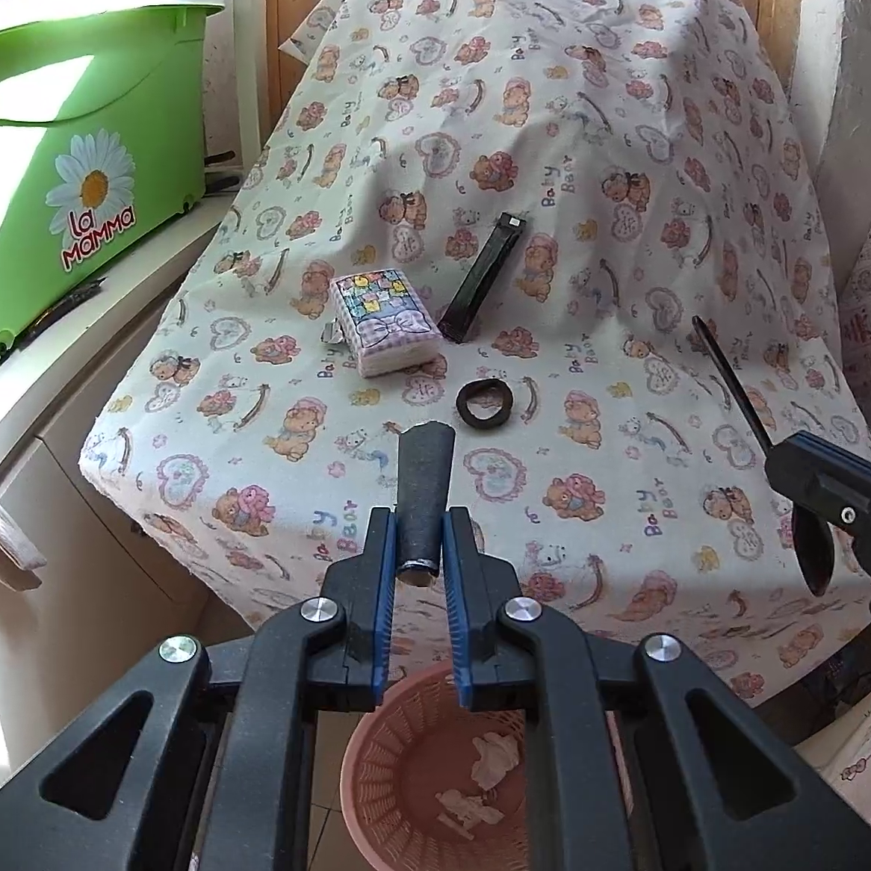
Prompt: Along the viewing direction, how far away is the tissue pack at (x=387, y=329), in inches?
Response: Depth: 11.0 inches.

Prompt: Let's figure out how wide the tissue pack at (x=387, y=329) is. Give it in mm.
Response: Around 56 millimeters, I'd say.

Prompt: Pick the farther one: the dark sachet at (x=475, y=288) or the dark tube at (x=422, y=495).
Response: Probably the dark sachet.

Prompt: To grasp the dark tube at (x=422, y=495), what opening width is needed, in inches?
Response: It's about 0.5 inches across.

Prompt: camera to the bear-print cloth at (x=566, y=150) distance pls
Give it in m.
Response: Approximately 0.279 meters.

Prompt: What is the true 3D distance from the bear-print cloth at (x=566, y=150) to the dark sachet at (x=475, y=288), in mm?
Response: approx 124 millimeters

